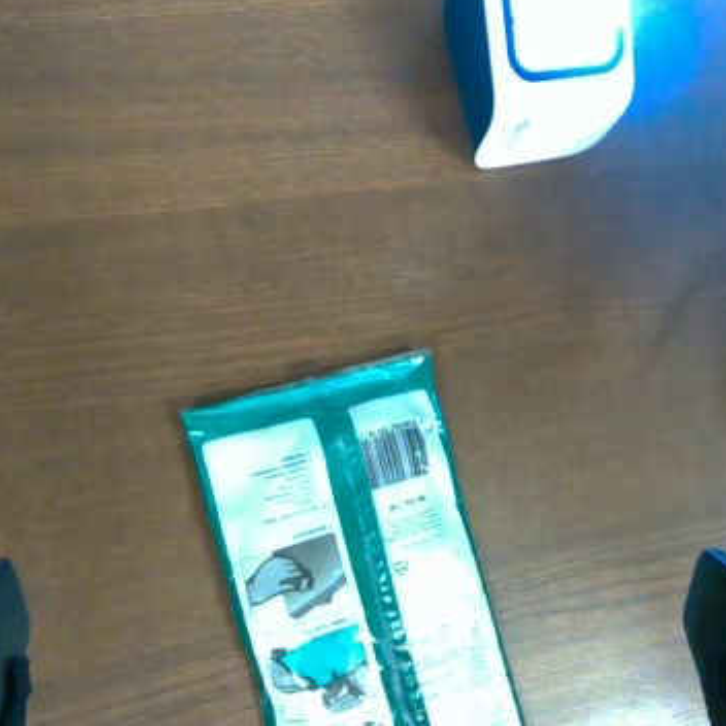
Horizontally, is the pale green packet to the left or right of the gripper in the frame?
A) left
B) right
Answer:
A) left
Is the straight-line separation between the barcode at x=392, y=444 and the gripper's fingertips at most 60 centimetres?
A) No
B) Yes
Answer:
B) Yes
